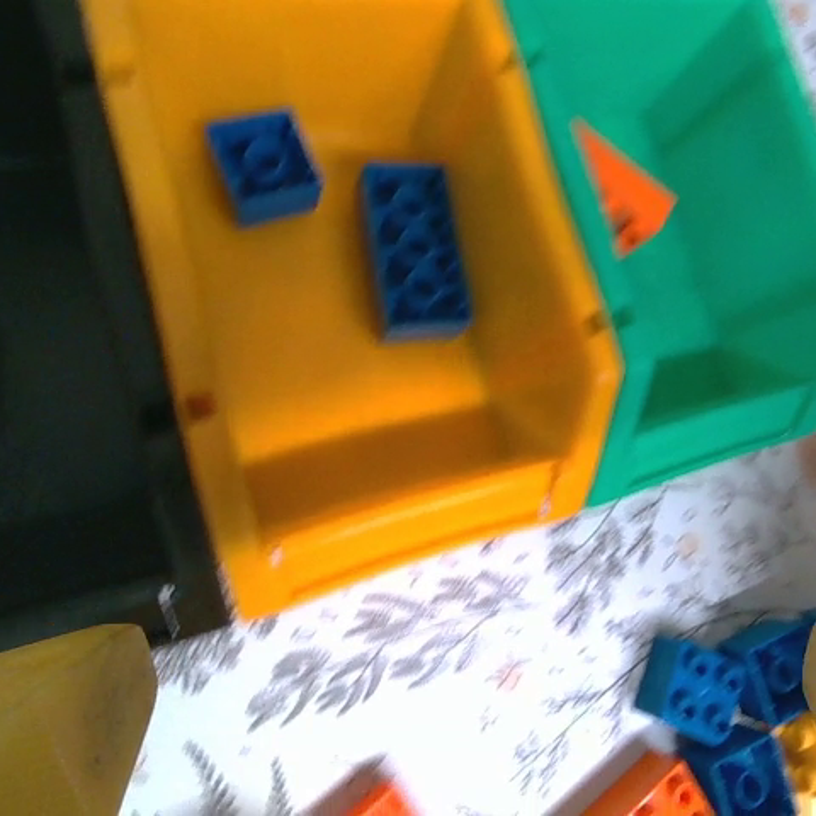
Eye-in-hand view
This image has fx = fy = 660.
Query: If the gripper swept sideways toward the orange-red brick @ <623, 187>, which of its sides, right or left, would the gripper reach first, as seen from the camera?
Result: left
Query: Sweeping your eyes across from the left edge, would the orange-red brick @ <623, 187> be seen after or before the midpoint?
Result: after
